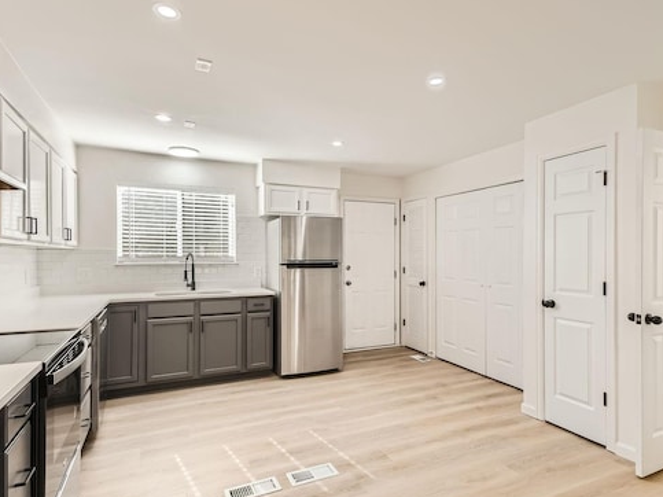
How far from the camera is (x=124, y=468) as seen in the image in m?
2.37

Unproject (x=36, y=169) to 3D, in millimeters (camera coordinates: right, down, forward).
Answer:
(-1952, -523, 2554)

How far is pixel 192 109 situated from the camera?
2939mm

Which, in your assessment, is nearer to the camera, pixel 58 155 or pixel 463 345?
pixel 58 155

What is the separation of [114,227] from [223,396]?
2118mm

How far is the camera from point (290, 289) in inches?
163

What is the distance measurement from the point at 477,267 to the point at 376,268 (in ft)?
4.85

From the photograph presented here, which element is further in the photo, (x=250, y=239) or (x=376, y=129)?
(x=250, y=239)

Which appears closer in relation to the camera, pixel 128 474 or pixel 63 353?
pixel 63 353

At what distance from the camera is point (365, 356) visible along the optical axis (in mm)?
4941

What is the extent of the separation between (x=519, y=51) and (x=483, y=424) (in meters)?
2.61

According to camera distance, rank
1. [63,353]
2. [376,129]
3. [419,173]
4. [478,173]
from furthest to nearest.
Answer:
[419,173] → [478,173] → [376,129] → [63,353]

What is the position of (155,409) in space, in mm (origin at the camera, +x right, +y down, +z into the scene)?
(-1501, 1381, 3288)

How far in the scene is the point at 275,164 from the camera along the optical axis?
4.47 m

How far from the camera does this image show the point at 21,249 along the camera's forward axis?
326cm

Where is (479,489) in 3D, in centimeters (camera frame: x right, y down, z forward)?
(84, 136, 214)

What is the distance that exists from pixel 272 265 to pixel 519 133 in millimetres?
2881

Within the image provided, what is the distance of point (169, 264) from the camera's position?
14.1 ft

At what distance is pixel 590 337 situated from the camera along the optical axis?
267cm

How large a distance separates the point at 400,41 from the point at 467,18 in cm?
35

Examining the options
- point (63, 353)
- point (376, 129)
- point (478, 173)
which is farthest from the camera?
point (478, 173)

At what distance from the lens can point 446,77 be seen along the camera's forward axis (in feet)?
7.91

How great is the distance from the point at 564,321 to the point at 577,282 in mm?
323
